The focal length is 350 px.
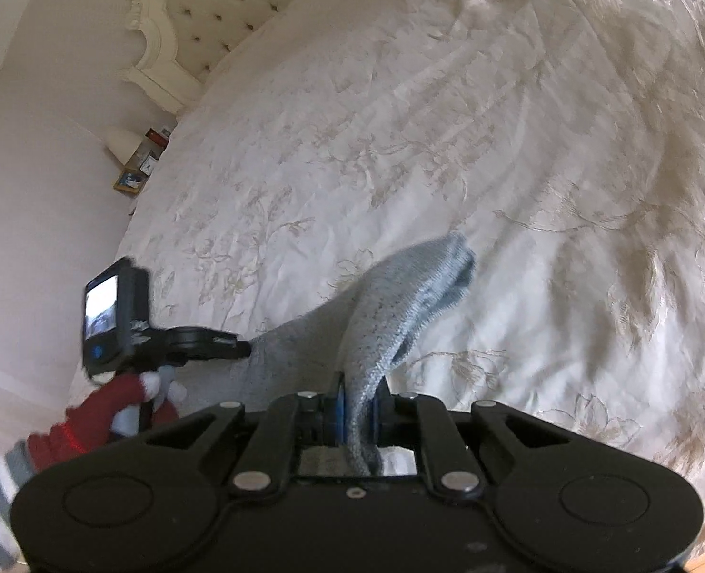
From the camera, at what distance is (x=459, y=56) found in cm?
33.8

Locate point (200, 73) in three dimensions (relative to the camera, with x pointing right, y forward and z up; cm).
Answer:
(-81.3, 151.7, 115.3)

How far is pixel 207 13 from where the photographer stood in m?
1.204

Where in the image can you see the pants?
(395, 305)

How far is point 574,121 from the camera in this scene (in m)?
0.223

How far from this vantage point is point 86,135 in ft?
5.900

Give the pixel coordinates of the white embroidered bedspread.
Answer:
(442,147)

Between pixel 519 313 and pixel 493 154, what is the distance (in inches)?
5.53

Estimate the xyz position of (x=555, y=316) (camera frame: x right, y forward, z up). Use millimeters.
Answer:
(124, 190, -18)

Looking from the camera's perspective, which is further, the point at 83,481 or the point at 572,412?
the point at 572,412

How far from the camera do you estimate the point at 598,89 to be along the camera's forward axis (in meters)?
0.214

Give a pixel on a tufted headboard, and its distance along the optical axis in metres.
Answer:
(214, 23), 1.260 metres

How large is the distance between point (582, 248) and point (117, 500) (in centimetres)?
25.0

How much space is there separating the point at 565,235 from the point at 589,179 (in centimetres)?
5.2

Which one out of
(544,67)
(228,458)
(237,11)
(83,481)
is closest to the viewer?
(83,481)

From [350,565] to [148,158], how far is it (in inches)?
95.32

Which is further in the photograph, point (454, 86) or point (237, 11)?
point (237, 11)

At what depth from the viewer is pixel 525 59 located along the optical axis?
275 millimetres

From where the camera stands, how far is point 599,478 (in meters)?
0.047

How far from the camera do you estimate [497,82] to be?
28.9 centimetres
